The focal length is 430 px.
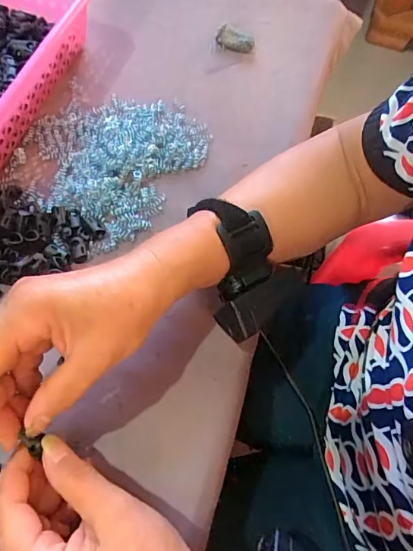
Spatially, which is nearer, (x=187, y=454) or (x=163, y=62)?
(x=187, y=454)

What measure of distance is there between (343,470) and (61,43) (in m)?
0.475

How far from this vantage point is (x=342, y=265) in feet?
1.525

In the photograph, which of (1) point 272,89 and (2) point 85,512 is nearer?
(2) point 85,512

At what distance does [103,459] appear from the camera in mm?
301

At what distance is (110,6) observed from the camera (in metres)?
0.517

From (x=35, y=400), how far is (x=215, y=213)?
16.3cm

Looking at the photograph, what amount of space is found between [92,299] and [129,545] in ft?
0.416

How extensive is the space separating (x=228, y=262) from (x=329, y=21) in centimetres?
39.7

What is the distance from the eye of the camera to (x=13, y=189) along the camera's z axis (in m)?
0.388

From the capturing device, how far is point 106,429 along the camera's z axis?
0.313 meters

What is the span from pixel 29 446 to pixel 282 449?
275 millimetres

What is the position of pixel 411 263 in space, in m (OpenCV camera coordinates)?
(0.138, -0.009, 0.291)

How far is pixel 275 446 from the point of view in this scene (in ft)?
1.478

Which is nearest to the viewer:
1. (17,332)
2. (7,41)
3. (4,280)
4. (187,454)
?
(17,332)

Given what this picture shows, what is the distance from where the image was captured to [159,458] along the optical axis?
0.305 m

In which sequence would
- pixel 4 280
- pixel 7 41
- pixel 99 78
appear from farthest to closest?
1. pixel 99 78
2. pixel 7 41
3. pixel 4 280

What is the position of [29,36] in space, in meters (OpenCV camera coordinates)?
(-0.180, -0.244, 0.433)

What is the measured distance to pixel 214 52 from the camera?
490 mm

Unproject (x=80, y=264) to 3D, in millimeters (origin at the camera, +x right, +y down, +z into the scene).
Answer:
(-106, -10, 366)

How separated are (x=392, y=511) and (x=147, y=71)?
466 millimetres

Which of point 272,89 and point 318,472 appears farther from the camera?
point 272,89

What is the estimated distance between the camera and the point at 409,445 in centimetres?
26.6
